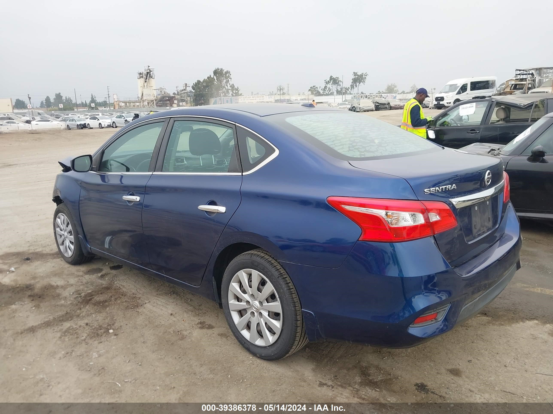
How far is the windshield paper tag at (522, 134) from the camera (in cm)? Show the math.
Edge pixels: (512, 143), (531, 129)
Physical size ≈ 29.5 cm
Apparent size = sqrt((531 - 512)^2 + (143 - 129)^2) = 24 px
Focal length ≈ 440 px
Depth = focal length * physical size / apparent size = 440 * 29.5 / 24 = 540.8 cm
